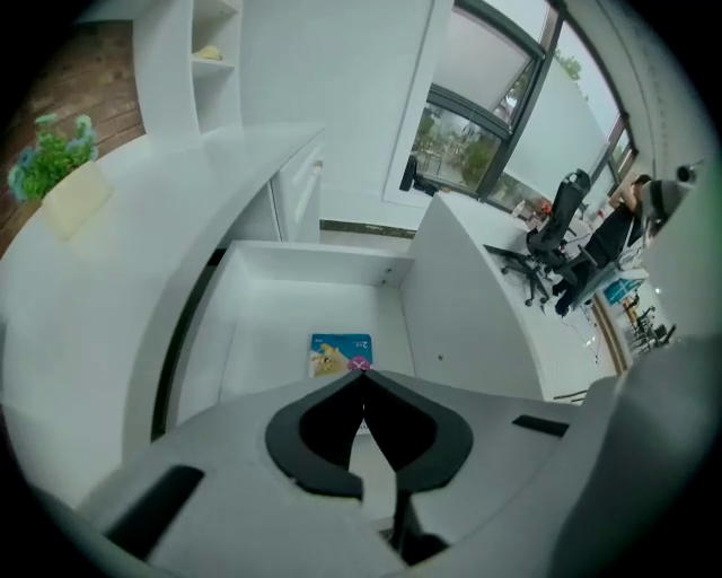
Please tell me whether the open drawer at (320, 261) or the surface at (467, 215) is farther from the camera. Looks like the surface at (467, 215).
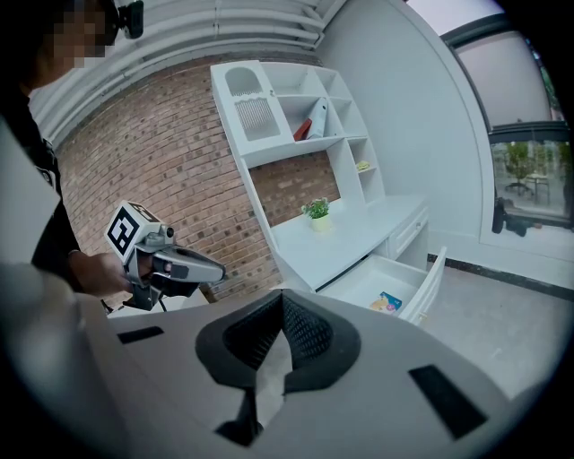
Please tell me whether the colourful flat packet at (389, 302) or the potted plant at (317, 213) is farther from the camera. Looks like the potted plant.
